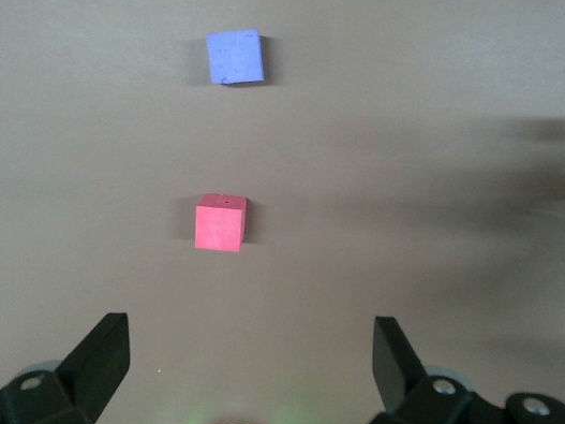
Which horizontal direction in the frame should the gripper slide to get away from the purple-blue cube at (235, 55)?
Right
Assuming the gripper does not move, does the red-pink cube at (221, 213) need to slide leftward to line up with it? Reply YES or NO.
NO
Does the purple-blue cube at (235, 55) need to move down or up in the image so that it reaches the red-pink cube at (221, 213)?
Down
